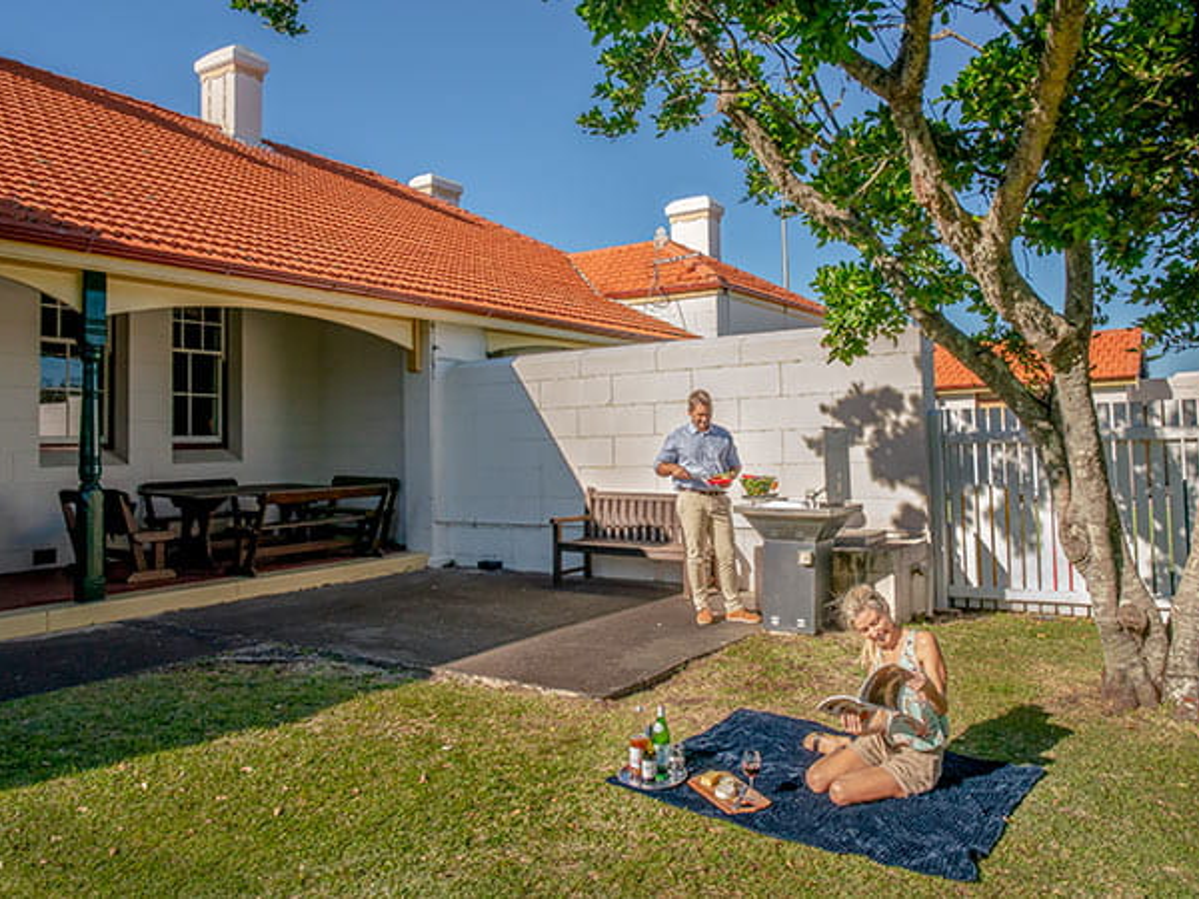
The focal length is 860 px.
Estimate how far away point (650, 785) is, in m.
3.648
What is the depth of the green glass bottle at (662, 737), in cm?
370.6
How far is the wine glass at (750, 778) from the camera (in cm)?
367.0
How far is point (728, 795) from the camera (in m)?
3.439
